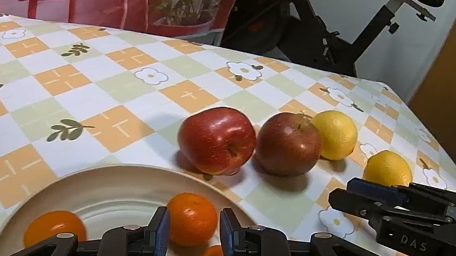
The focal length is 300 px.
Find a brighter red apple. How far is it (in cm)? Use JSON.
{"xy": [216, 138], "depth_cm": 24.2}
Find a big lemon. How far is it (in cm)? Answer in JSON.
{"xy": [337, 130], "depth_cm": 30.7}
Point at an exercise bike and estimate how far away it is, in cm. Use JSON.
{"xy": [261, 24], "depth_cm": 133.0}
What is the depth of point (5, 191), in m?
0.211
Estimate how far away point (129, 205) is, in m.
0.224
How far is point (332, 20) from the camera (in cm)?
131.7
